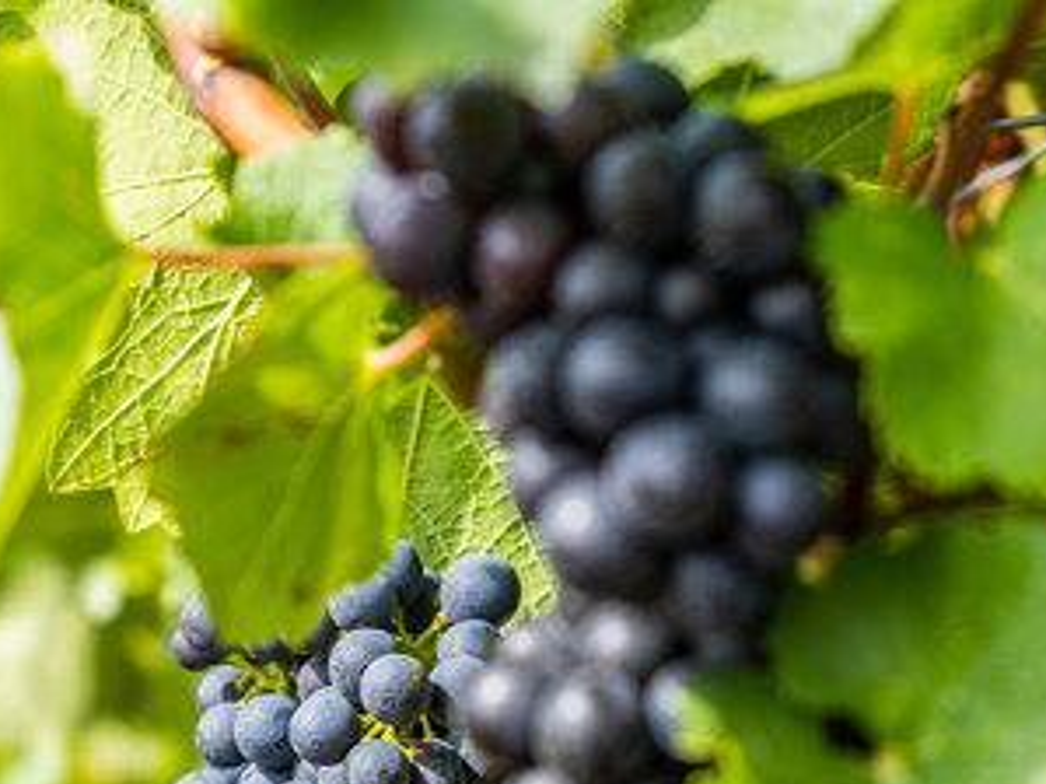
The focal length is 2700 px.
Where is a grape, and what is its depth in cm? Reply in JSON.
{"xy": [414, 232], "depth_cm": 31.3}
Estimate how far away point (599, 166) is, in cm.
30.7
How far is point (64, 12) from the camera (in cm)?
45.0
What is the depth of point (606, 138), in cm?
30.9
